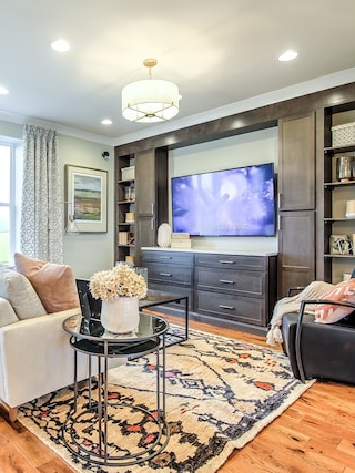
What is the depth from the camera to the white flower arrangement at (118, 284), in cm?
183.0
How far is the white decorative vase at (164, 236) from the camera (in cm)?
503.5
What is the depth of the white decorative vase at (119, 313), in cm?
185.4
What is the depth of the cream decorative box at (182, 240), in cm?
489.8
